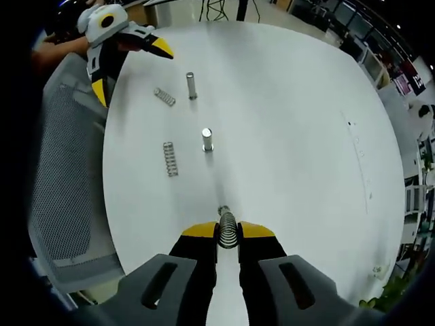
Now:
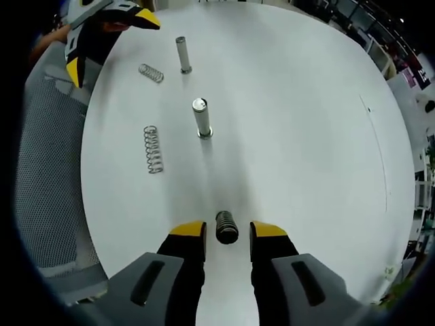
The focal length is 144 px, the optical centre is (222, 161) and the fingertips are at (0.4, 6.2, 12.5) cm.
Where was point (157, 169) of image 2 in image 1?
[173, 173]
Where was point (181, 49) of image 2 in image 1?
[190, 82]
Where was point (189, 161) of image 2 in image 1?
[196, 170]
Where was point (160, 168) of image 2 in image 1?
[175, 172]
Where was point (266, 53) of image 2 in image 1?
[258, 78]
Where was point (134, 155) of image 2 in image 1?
[150, 165]
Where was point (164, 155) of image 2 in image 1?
[178, 164]
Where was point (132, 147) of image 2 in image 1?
[149, 158]
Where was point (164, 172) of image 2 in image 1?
[178, 177]
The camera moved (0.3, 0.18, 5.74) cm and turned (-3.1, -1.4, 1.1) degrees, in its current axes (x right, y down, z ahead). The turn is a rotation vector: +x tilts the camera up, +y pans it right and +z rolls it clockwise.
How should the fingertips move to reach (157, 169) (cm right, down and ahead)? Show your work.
Same point in image 1: (173, 173)
Lens distortion: too large to triangulate
Estimated depth ≈ 14.6 cm
Right of the camera ≈ -7.2 cm
Down from the camera ≈ 0.9 cm
Offset = (right, down, depth) − fingertips = (-7.2, 0.9, 14.6) − (0.4, 6.2, 12.5) = (-7.6, -5.3, 2.1) cm
Between the fingers? no
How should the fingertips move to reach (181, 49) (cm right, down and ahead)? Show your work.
Same point in image 1: (190, 82)
Lens distortion: too large to triangulate
Estimated depth ≈ 13.1 cm
Right of the camera ≈ -5.0 cm
Down from the camera ≈ -13.6 cm
Offset = (right, down, depth) − fingertips = (-5.0, -13.6, 13.1) − (0.4, 6.2, 12.5) = (-5.4, -19.8, 0.6) cm
Between the fingers? no
